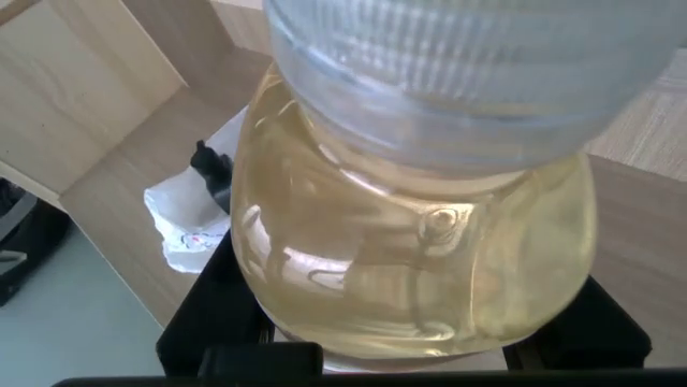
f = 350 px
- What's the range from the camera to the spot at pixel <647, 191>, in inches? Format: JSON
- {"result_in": 15.6}
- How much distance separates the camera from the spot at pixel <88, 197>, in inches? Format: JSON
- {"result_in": 25.2}
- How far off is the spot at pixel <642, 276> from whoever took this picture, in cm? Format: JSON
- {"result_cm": 34.9}
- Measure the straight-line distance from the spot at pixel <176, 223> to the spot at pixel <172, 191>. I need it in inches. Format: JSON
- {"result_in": 3.3}
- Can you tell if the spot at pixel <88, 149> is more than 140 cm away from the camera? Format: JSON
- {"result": false}
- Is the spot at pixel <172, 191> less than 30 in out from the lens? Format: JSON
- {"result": true}
